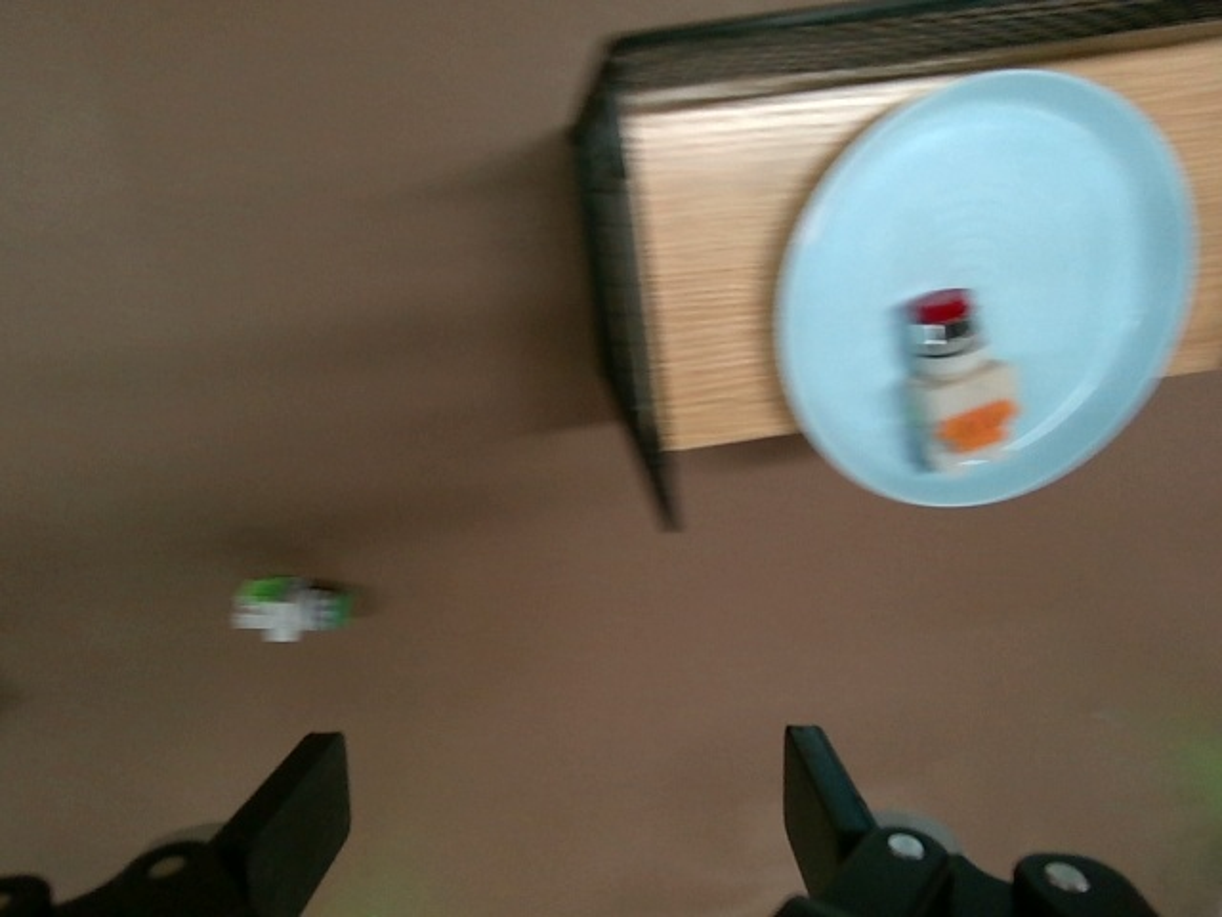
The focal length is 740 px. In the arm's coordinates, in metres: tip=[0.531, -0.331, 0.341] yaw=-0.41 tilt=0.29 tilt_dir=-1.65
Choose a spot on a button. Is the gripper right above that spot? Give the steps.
Button: at (942, 308)
Going straight down, the gripper lands at: (549, 374)
Offset right in the image ≈ 0.175 m
Offset up in the image ≈ 0.064 m
Image right, in the arm's axes = (cos(yaw), sin(yaw)) = (cos(-0.41), sin(-0.41)) = (0.917, -0.399)
Image up, in the arm's axes = (-sin(yaw), cos(yaw)) = (0.399, 0.917)
Move = offset right * image right + offset up * image up = 0.175 * (0.917, -0.399) + 0.064 * (0.399, 0.917) = (0.186, -0.011) m
New position = tip + move = (0.531, -0.331) + (0.186, -0.011) = (0.717, -0.342) m
Distance to move = sqrt(0.186^2 + (-0.011)^2) = 0.186 m
Lined up (within 0.02 m)? 0.186 >= 0.02, so no
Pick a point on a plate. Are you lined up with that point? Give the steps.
Plate: at (1032, 209)
Going straight down, the gripper lands at: (549, 374)
Offset right in the image ≈ 0.213 m
Offset up in the image ≈ 0.105 m
Image right, in the arm's axes = (cos(yaw), sin(yaw)) = (cos(-0.41), sin(-0.41)) = (0.917, -0.399)
Image up, in the arm's axes = (-sin(yaw), cos(yaw)) = (0.399, 0.917)
Move = offset right * image right + offset up * image up = 0.213 * (0.917, -0.399) + 0.105 * (0.399, 0.917) = (0.237, 0.011) m
New position = tip + move = (0.531, -0.331) + (0.237, 0.011) = (0.768, -0.320) m
Distance to move = sqrt(0.237^2 + 0.011^2) = 0.237 m
Lined up (within 0.02 m)? 0.237 >= 0.02, so no
